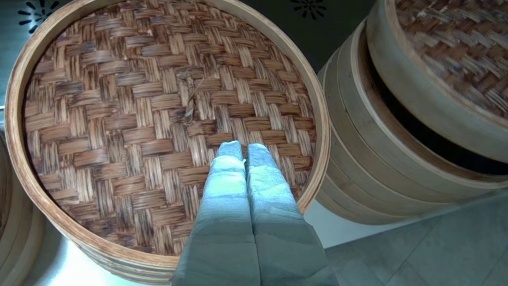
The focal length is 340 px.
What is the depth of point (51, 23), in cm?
27.6
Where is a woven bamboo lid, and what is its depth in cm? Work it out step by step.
Pixel: (157, 76)
Edge pixels: (26, 188), (297, 50)
Apparent size = sqrt((297 - 26)^2 + (188 - 50)^2) = 304 px
Physical size: about 26.2 cm
Depth = focal length * physical size / apparent size = 340 * 26.2 / 304 = 29.3 cm
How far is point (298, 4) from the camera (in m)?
0.643
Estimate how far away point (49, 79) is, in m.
0.271
